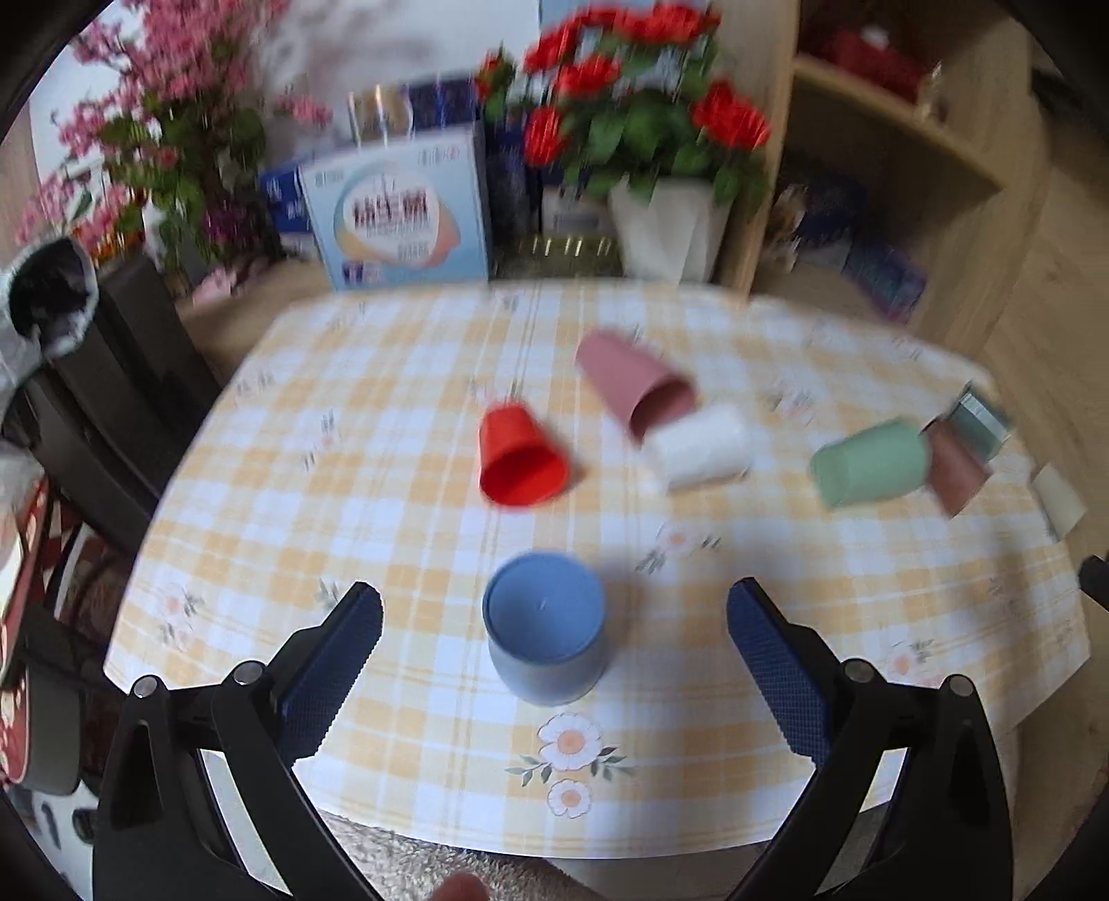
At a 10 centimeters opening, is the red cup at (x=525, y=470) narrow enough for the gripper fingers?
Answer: Yep.
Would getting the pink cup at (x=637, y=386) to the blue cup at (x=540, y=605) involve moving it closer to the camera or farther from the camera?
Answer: Closer.
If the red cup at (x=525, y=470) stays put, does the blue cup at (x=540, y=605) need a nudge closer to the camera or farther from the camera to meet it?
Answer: Farther.
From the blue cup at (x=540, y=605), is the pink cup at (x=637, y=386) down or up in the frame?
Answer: Up.
